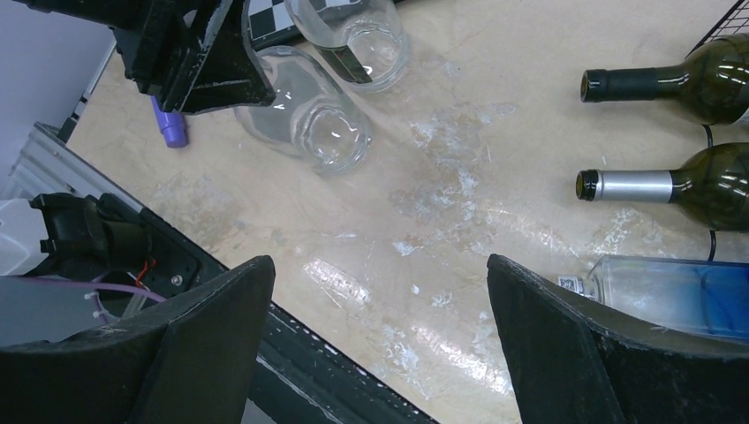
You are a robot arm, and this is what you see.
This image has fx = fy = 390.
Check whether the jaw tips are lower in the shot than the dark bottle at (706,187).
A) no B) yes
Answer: B
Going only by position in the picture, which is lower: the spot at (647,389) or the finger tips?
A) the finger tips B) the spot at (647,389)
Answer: B
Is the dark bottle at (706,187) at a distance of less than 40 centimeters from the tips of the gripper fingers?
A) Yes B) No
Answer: A
